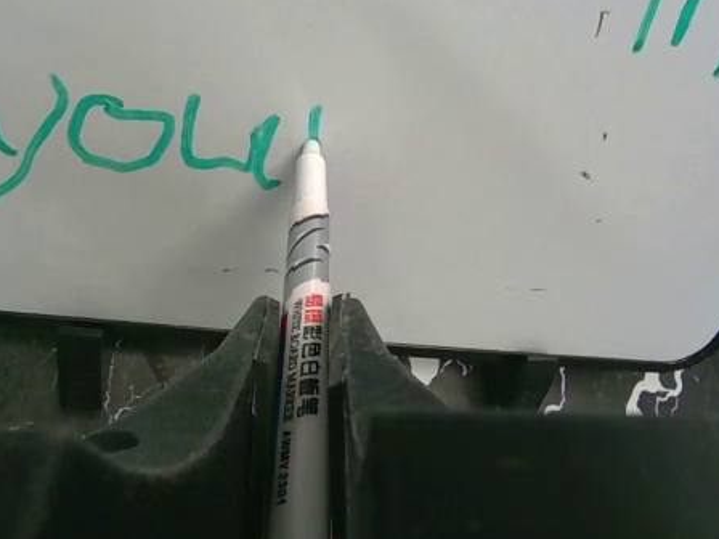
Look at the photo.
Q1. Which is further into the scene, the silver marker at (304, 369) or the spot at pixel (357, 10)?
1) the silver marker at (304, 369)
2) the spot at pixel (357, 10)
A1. 2)

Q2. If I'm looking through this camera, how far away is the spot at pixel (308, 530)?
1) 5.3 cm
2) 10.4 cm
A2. 2)

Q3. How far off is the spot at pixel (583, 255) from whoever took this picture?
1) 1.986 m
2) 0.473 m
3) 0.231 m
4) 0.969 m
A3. 3)

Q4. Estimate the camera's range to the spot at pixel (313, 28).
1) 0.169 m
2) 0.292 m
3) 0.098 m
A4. 1)

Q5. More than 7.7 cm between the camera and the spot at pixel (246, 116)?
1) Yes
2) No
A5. 1)

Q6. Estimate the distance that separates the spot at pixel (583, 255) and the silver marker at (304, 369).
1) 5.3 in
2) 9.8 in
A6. 1)

